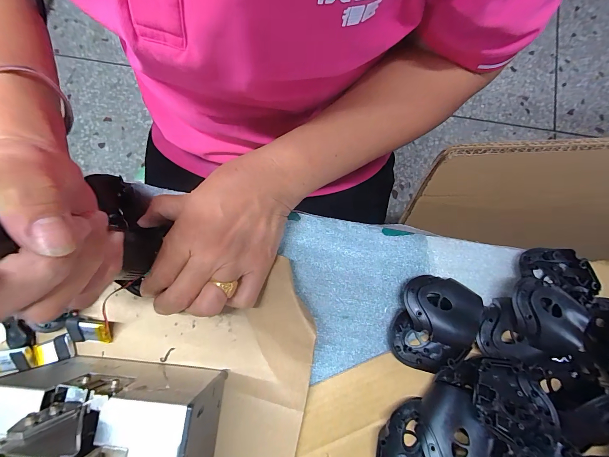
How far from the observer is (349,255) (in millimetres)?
259

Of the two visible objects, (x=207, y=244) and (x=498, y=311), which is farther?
(x=498, y=311)

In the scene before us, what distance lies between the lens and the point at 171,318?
0.248 m

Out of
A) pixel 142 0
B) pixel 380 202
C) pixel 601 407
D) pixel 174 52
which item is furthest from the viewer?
pixel 380 202

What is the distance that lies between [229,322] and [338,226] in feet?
0.418

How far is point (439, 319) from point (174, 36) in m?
0.260

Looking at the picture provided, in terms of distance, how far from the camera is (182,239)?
201 mm

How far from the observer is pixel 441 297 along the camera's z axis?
230 millimetres

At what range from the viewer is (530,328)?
21.6 centimetres

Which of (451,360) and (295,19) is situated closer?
(295,19)

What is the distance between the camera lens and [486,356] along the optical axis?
22.4 cm

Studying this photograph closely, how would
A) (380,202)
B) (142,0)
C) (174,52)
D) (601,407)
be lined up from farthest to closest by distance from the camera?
(380,202) > (601,407) > (174,52) > (142,0)

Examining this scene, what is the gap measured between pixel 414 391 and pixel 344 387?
0.056 metres

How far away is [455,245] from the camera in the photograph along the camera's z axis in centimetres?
25.9

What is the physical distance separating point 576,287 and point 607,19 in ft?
5.403

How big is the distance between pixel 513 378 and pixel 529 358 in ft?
0.075

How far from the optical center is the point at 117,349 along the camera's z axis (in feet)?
0.794

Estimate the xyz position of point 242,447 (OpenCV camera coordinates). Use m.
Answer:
(-0.048, 0.172, 0.226)

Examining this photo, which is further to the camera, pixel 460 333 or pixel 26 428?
pixel 460 333

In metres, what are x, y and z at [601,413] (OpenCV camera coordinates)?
(0.202, 0.125, 0.195)

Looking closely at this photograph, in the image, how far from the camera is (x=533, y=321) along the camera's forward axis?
0.214m

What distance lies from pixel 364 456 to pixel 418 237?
0.599ft

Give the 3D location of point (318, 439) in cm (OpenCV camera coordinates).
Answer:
(1.1, 16.6, 22.7)
